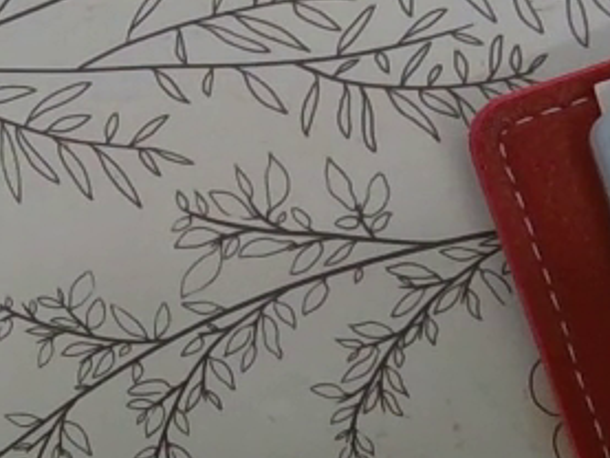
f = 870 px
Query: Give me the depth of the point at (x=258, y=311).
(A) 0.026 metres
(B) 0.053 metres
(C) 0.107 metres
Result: C
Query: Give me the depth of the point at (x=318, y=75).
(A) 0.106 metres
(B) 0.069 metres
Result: A
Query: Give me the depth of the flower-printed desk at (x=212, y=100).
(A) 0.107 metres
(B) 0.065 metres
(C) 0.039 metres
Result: A
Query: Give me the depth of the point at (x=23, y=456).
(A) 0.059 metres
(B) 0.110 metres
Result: B
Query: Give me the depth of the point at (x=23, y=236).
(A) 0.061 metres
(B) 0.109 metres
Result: B
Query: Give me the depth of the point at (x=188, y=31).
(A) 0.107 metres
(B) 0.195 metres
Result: A
